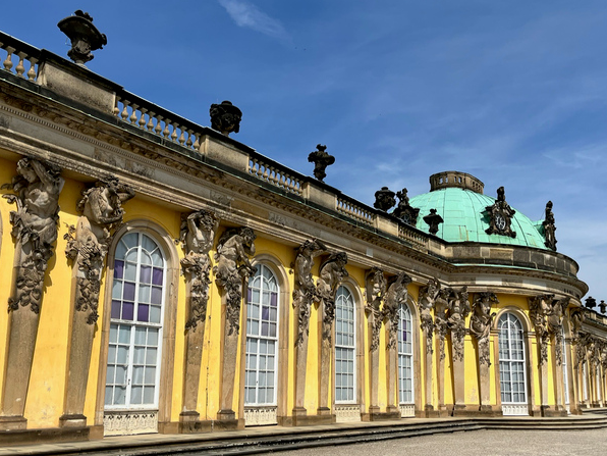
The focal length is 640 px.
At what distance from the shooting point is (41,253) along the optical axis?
12.4m

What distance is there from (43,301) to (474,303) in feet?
66.8

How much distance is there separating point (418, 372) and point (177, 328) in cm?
1262

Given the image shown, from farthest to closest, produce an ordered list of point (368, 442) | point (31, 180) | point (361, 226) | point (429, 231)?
point (429, 231)
point (361, 226)
point (368, 442)
point (31, 180)

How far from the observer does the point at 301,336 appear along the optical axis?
62.0 feet

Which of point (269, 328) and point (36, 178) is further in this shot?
point (269, 328)

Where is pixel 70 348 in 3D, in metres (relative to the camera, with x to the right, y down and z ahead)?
(-4.67, 2.41, 12.84)

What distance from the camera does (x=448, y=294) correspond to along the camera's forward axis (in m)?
27.3

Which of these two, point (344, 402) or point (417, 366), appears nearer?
point (344, 402)

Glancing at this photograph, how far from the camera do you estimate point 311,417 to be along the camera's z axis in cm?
1864

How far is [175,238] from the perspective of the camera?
51.4ft

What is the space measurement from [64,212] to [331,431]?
30.5ft

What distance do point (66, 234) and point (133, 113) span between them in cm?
341

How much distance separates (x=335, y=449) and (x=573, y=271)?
71.0 ft

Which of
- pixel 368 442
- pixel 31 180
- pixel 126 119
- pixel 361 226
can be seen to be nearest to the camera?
pixel 31 180

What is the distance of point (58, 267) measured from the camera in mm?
13020

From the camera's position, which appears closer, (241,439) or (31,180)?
(31,180)

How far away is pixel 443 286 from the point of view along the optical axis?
1083 inches

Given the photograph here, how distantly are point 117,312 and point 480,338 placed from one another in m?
18.3

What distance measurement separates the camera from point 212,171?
16.2 metres

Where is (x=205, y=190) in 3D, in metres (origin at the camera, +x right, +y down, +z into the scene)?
(-2.48, -0.95, 16.26)

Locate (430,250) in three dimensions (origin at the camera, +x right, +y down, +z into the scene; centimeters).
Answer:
(541, 96, 2735)

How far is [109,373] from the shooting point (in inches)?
544
